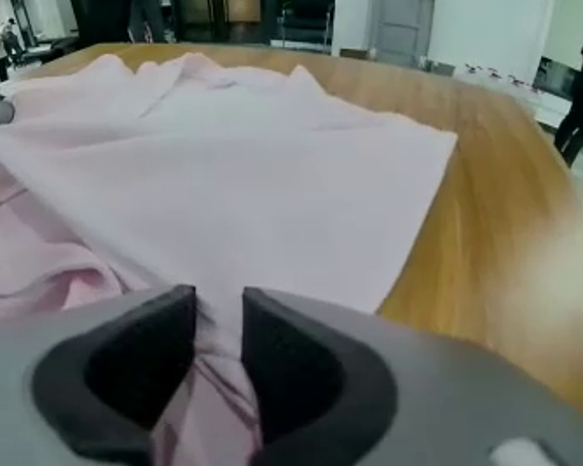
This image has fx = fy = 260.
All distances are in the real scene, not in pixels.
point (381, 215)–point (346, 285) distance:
5 centimetres
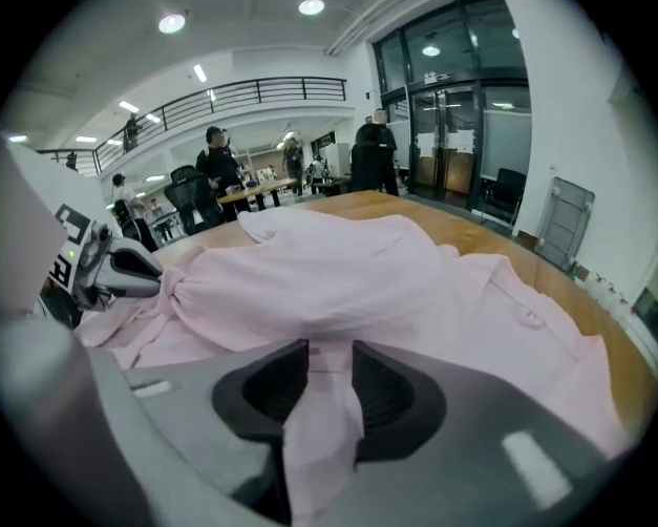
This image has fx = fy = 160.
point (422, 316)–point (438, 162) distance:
410 centimetres
